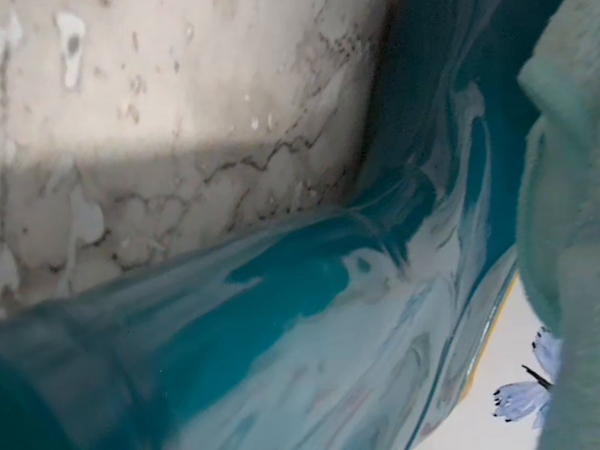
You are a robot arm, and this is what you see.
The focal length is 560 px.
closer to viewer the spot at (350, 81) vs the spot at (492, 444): The spot at (350, 81).
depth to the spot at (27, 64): 8.2 centimeters.
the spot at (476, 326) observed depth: 24.5 centimeters.
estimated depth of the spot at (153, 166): 11.7 centimeters.
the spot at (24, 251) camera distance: 8.3 centimeters.
